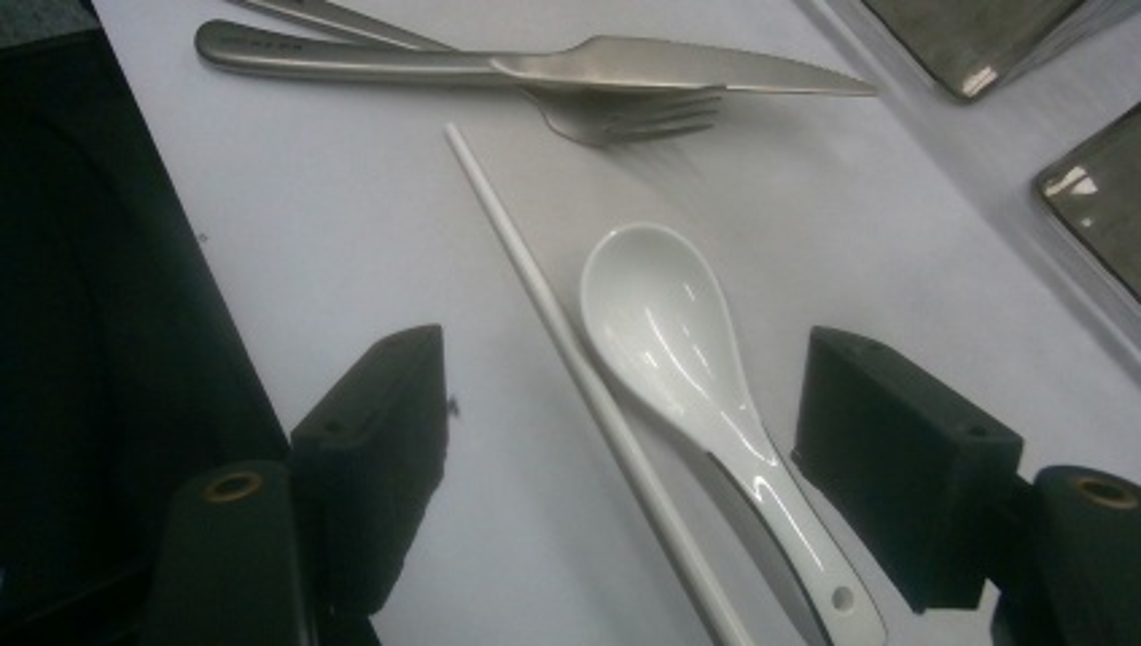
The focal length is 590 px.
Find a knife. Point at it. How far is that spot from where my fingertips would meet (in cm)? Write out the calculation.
Where the fingertips would meet: pixel (616, 358), depth ≈ 11.2 cm
Knife: pixel (614, 63), depth ≈ 19.7 cm
Forward = object depth - fingertip depth = 19.7 - 11.2 = 8.5 cm
Right of the fingertips ≈ 0.6 cm
Down from the fingertips ≈ -9.4 cm
Total distance = √(forward² + right² + down²) = √(8.5² + 0.6² + (-9.4)²) = 12.7 cm
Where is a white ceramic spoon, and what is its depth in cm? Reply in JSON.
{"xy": [655, 310], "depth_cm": 17.2}
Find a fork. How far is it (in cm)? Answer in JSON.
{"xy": [601, 117], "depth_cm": 20.3}
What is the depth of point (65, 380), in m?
0.188
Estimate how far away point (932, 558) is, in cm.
7.2
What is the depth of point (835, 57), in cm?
22.6
